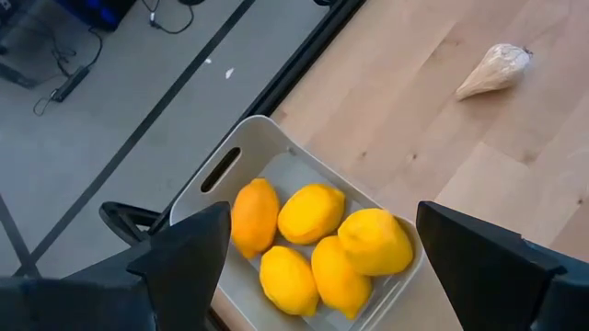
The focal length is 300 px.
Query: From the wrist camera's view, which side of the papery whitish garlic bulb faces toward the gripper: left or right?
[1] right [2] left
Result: 2
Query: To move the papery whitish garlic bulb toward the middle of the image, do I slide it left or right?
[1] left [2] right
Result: 1
